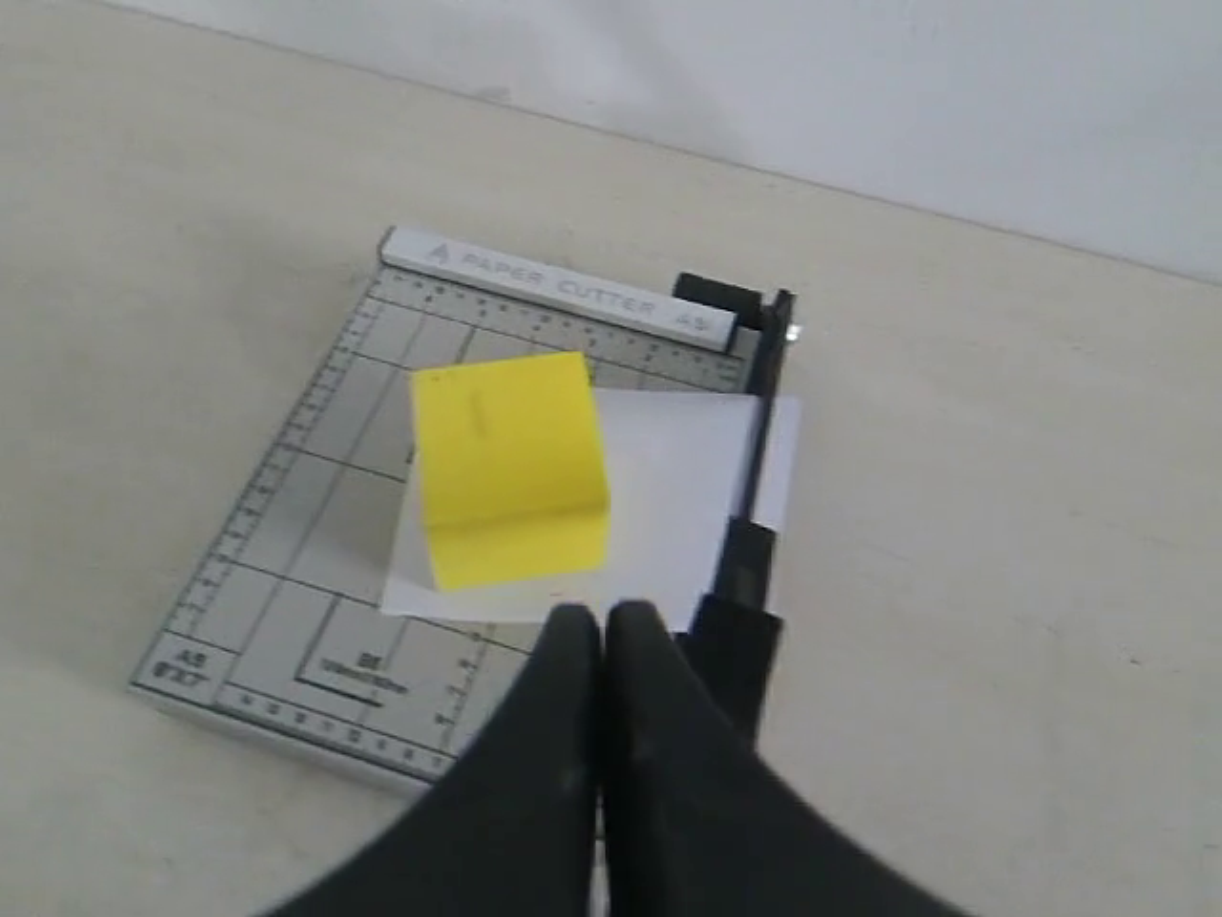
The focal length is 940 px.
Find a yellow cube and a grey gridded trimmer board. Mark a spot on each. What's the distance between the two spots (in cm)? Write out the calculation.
Yellow cube: pixel (510, 472), depth ≈ 30.7 cm
Grey gridded trimmer board: pixel (273, 648), depth ≈ 33.3 cm
Gap in the image plane ≈ 10.6 cm
Depth gap = 33.3 - 30.7 = 2.6 cm
Total distance = √(gap in the image plane² + depth gap²) = √(10.6² + 2.6²) = 10.9 cm
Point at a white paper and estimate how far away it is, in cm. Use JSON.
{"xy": [673, 444], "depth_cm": 38.4}
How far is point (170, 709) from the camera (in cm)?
35.6
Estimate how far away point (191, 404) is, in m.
0.429
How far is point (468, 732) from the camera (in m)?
0.321
